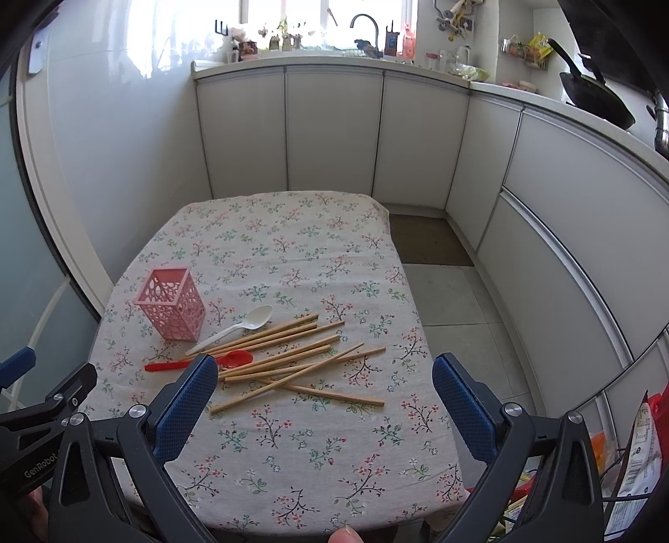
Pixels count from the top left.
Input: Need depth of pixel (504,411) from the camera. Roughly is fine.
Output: Around 62 mm.
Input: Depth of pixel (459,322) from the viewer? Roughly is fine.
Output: Around 805 mm.
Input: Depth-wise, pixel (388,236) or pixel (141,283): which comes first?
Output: Pixel (141,283).
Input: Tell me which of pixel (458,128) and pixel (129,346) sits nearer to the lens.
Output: Pixel (129,346).
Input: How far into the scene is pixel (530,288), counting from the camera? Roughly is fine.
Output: Around 608 mm.
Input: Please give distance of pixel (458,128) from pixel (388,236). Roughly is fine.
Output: Around 810 mm.
